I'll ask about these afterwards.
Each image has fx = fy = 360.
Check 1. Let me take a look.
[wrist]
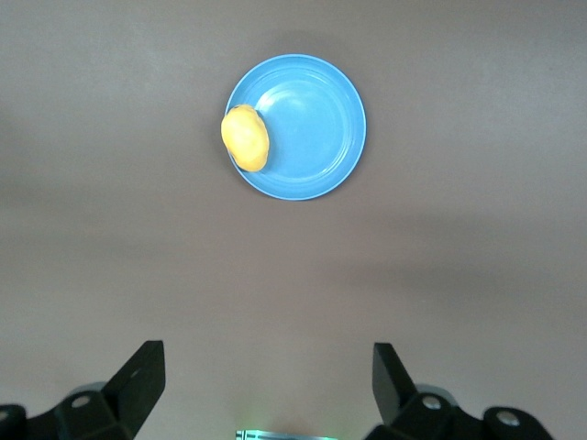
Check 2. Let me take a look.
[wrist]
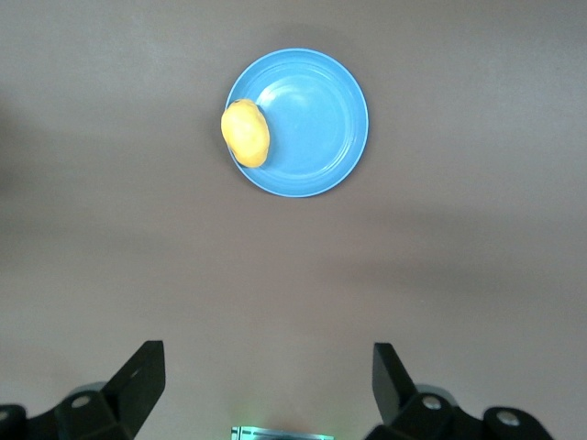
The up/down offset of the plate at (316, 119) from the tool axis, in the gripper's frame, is 164 millimeters up.
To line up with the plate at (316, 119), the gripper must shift right.
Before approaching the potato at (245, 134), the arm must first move 50 millimeters left and 137 millimeters up.
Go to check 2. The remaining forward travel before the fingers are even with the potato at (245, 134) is 309 millimeters.
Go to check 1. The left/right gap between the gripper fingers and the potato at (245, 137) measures 52 millimeters left.
